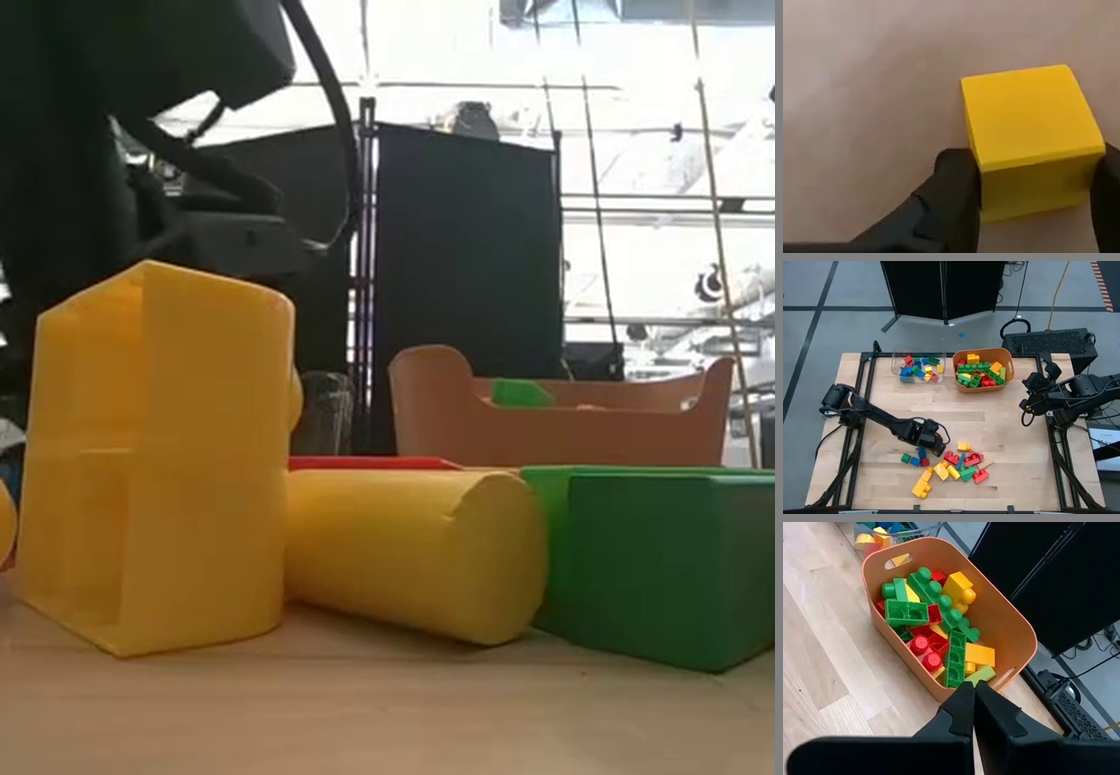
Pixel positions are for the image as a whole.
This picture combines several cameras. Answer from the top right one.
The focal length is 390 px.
Measured across, the small yellow cube near (1032, 135) comes to 2.9 centimeters.
